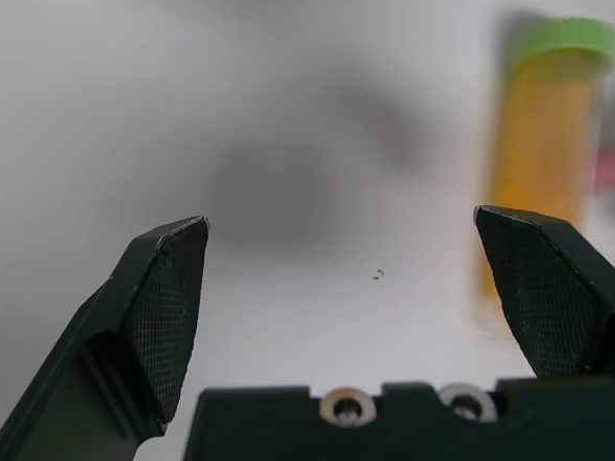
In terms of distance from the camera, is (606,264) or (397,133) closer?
(606,264)

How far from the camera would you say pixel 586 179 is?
0.152 metres

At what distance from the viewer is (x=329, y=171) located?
0.143 metres

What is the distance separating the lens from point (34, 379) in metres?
0.056

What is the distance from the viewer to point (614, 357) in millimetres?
63

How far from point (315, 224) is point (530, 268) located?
71 millimetres

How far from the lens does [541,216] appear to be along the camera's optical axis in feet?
0.279

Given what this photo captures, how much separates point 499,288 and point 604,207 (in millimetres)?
105

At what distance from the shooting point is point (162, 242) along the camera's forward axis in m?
0.077

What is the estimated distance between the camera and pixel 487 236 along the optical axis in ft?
0.327

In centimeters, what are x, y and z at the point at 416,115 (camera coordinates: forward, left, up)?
(15.2, -4.0, 4.3)

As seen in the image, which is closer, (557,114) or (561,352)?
(561,352)

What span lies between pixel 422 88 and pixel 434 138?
19 millimetres

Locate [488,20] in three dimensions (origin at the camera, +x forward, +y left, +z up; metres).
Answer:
(0.159, -0.070, 0.082)

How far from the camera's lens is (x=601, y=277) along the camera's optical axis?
66 mm

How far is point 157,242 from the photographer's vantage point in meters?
0.076

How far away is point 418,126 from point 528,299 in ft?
0.287

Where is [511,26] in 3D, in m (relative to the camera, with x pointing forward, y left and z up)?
(0.161, -0.080, 0.080)

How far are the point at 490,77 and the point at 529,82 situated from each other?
1.4 cm

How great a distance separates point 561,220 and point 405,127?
0.264ft
